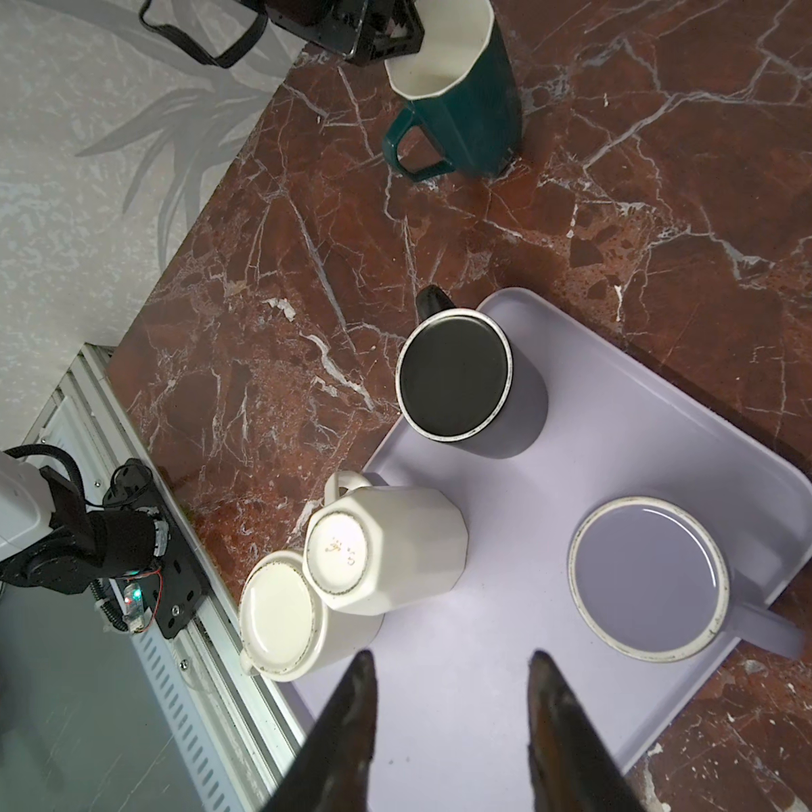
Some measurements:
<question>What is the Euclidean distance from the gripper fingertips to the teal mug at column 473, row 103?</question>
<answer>The teal mug at column 473, row 103 is 348mm away.</answer>
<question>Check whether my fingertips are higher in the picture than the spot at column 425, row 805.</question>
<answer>Yes.</answer>
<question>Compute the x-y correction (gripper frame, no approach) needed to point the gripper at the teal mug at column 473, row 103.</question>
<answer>You'd move 16mm to the right and 125mm up.</answer>
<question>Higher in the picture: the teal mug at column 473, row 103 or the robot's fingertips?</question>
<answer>The teal mug at column 473, row 103 is higher in the picture.</answer>
